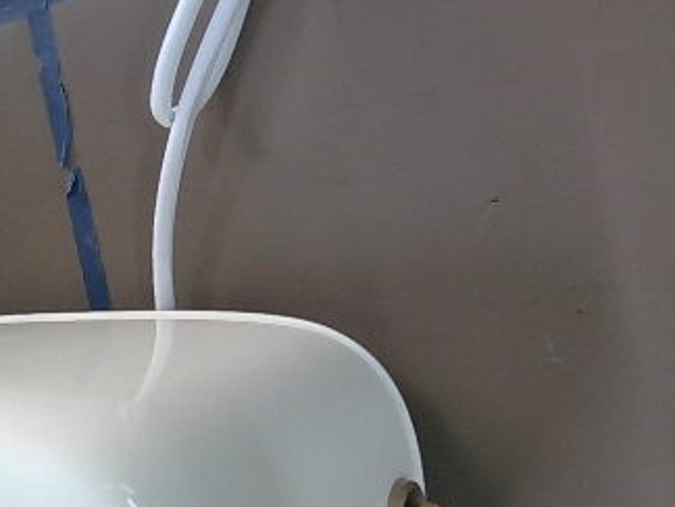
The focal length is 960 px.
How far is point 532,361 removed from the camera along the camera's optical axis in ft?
1.017

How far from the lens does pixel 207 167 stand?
1.121ft

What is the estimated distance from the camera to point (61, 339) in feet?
0.990

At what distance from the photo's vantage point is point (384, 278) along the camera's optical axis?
12.74 inches

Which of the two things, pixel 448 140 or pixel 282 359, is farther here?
pixel 448 140

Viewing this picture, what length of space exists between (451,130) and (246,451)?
139 millimetres

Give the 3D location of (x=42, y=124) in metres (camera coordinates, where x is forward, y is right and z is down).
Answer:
(0.363, -0.111, -0.049)

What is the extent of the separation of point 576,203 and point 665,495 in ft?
0.311

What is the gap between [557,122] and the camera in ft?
0.995

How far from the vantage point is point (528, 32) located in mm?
304

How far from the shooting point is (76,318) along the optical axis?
1.134 ft

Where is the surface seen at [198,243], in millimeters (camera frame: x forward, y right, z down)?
(344, -50, -4)

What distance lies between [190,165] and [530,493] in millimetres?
162

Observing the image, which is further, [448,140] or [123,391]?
[448,140]

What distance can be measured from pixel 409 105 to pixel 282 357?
0.097m

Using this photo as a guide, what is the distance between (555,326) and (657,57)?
0.085 metres

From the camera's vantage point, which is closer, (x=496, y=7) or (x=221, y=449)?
(x=221, y=449)

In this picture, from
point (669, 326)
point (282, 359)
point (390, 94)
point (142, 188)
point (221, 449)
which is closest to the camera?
point (221, 449)

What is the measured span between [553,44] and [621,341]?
0.304ft

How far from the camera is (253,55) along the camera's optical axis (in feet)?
1.092

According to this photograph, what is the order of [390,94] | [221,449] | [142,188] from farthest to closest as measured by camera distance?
[142,188] > [390,94] > [221,449]

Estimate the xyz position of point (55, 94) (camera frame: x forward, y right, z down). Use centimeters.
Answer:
(36.1, -10.5, -5.9)

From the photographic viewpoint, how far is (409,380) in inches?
12.71
